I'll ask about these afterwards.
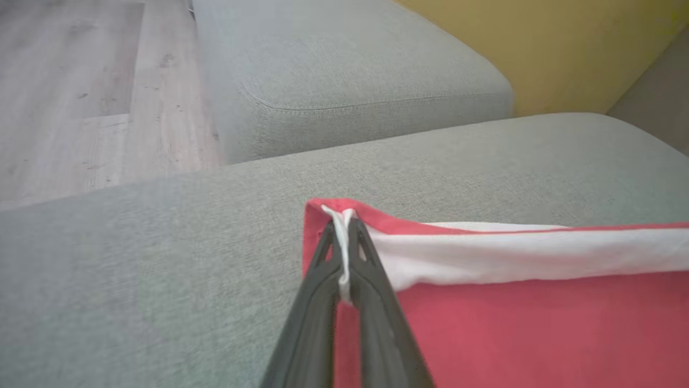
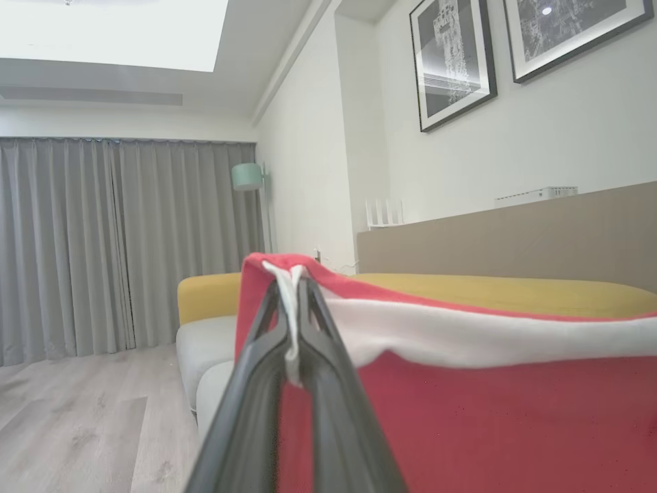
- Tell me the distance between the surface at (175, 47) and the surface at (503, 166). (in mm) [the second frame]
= 2341
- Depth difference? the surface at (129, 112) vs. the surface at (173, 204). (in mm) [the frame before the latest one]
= 624
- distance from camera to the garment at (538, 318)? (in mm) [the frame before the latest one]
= 143
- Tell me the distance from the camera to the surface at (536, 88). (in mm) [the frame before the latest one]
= 548
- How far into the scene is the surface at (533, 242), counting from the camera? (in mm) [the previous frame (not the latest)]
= 145
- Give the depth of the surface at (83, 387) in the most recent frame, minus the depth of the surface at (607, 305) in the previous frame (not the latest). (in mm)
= 1881
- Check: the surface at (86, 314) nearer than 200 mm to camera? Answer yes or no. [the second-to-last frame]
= Yes
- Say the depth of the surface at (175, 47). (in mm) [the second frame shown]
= 2365
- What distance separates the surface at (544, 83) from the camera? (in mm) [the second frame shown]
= 1256
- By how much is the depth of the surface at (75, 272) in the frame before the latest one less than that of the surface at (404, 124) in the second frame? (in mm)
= 1795
